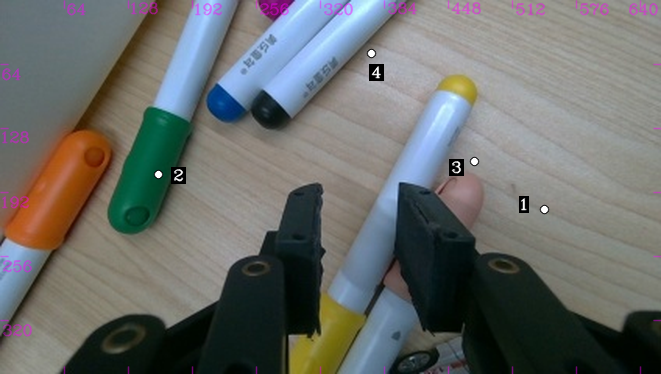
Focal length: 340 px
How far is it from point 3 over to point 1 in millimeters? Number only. 30
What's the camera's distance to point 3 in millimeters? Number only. 128
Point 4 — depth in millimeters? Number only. 136
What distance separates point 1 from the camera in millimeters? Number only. 124
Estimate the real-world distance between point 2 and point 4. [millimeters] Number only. 95
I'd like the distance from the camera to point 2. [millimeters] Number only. 126
